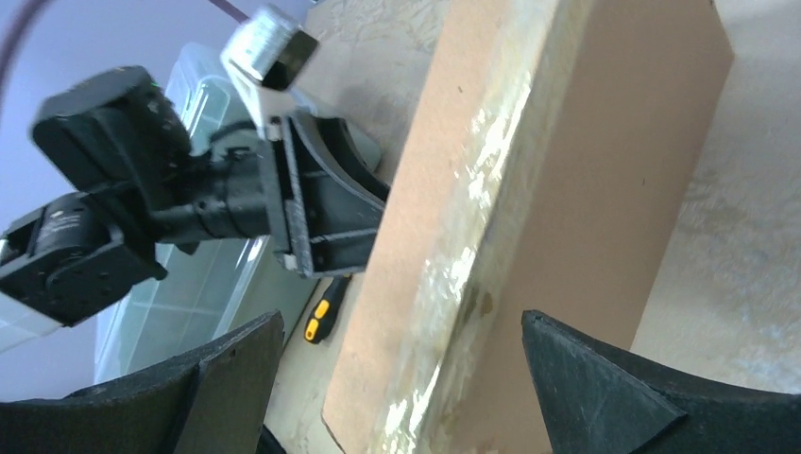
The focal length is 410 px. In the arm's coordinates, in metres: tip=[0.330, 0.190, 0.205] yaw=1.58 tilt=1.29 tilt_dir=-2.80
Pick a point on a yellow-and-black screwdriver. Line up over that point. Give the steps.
Yellow-and-black screwdriver: at (321, 322)
Spot straight below the gripper: (418, 307)
Offset right in the image ≈ -0.333 m
Offset up in the image ≈ 0.035 m (measured in the arm's xy plane; from this camera angle, the point appears below the landing spot)
Image right, in the arm's axes = (cos(yaw), sin(yaw)) = (cos(1.58), sin(1.58)) = (-0.009, 1.000)
Image up, in the arm's axes = (-sin(yaw), cos(yaw)) = (-1.000, -0.009)
Move = offset right × image right + offset up × image up = -0.333 × (-0.009, 1.000) + 0.035 × (-1.000, -0.009) = (-0.032, -0.333) m
Goal = tip + move = (0.330, 0.190) + (-0.032, -0.333) = (0.298, -0.143) m
Distance to move = √((-0.032)² + (-0.333)²) = 0.335 m
Lined up to begin with (within 0.02 m)? 0.335 ≥ 0.02, so no
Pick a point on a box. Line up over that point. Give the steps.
Box: at (574, 84)
Spot straight below the gripper: (418, 307)
Offset right in the image ≈ 0.062 m
Offset up in the image ≈ 0.074 m
Image right, in the arm's axes = (cos(yaw), sin(yaw)) = (cos(1.58), sin(1.58)) = (-0.009, 1.000)
Image up, in the arm's axes = (-sin(yaw), cos(yaw)) = (-1.000, -0.009)
Move = offset right × image right + offset up × image up = 0.062 × (-0.009, 1.000) + 0.074 × (-1.000, -0.009) = (-0.075, 0.061) m
Goal = tip + move = (0.330, 0.190) + (-0.075, 0.061) = (0.255, 0.251) m
Distance to move = √((-0.075)² + 0.061²) = 0.097 m
Lined up to begin with (within 0.02 m)? 0.097 ≥ 0.02, so no
